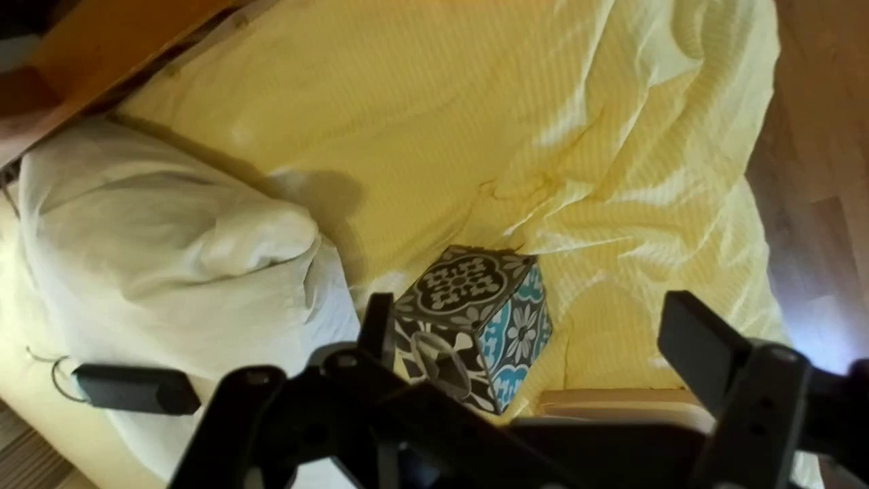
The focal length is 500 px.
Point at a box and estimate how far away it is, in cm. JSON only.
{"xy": [483, 318], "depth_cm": 44.9}
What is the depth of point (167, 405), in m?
0.556
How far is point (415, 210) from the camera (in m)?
0.561
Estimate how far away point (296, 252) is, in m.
0.507
